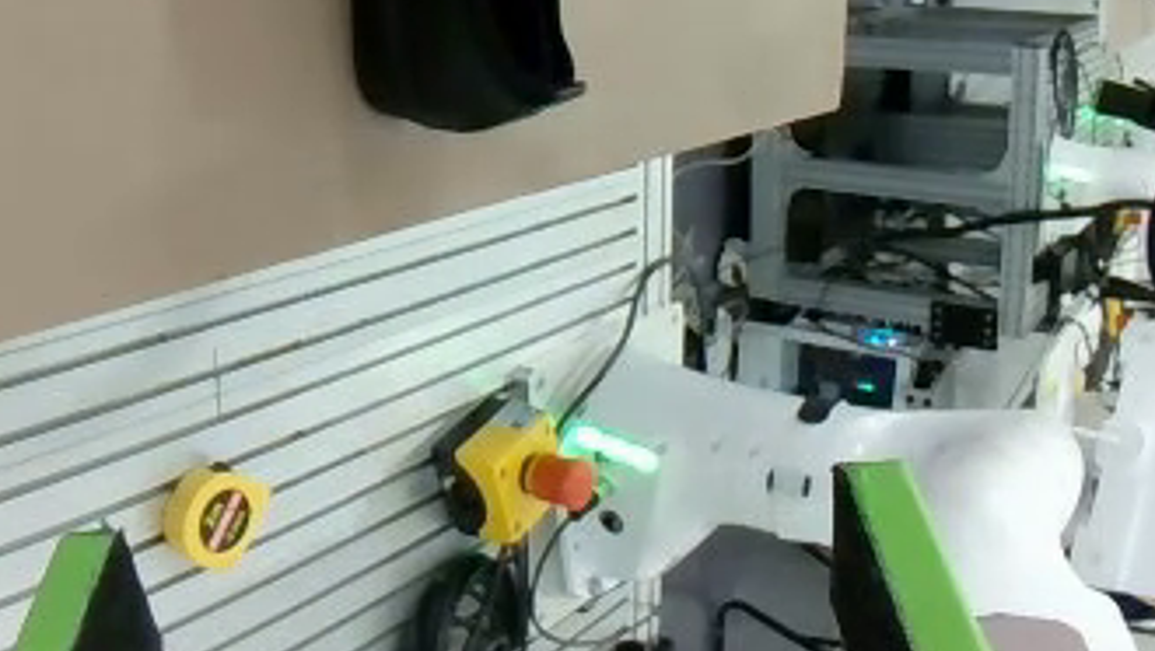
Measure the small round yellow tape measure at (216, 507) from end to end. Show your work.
Physical span ≈ 5.9 cm
Opposite edges: (191, 558), (235, 470)
Span in pixels = √((235 − 191)² + (558 − 470)²) = 98 px
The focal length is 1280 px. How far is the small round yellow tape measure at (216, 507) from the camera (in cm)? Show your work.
Distance from the camera = focal length × physical span ÷ span in pixels = 1280 × 5.9 ÷ 98 = 77.1 cm
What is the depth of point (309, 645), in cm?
83.2
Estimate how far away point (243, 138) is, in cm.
55.1
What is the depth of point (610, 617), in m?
1.137
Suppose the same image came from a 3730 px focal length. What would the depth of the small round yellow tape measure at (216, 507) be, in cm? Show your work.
Distance from the camera = focal length × physical span ÷ span in pixels = 3730 × 5.9 ÷ 98 = 224.6 cm
